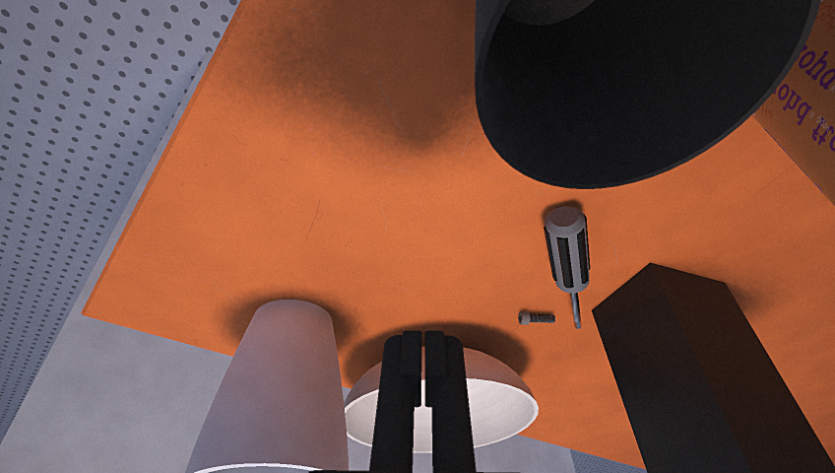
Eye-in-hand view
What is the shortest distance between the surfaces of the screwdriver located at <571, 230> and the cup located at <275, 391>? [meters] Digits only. 0.141
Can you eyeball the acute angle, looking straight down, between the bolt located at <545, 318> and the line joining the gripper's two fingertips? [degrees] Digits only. 8
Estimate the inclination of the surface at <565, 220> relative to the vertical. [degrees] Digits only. 0
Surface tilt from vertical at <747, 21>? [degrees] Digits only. 8
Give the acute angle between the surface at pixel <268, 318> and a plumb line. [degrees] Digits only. 12
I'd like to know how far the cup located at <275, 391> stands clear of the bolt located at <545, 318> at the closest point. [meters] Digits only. 0.124
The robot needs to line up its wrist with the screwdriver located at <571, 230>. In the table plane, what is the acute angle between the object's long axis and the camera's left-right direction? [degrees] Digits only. 72
